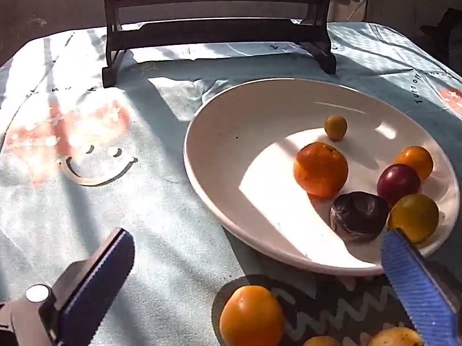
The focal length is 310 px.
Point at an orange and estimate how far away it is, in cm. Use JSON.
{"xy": [321, 167], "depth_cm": 23.3}
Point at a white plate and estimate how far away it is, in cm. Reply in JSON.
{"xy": [243, 140], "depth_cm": 30.8}
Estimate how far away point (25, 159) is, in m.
0.249
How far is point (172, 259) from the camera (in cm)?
20.2
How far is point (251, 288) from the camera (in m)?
0.166
